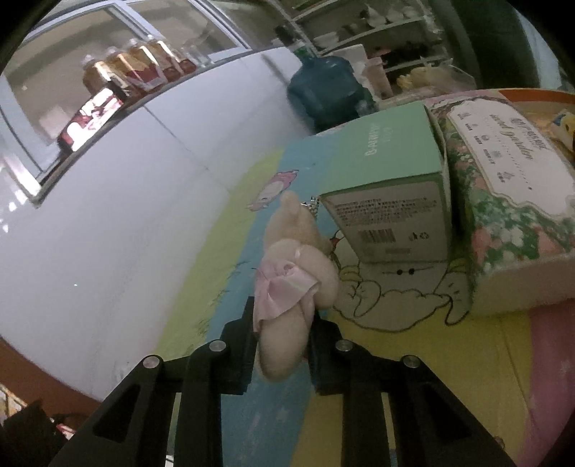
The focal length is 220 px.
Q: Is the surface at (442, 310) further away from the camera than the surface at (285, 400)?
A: No.
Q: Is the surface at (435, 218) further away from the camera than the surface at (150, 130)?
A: No.
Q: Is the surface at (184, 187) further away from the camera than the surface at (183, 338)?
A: Yes.
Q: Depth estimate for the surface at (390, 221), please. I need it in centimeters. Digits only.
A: 10.3
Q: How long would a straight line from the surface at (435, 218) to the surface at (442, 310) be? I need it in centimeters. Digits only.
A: 5.2
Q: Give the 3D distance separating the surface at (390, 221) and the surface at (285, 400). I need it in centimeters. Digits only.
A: 12.5
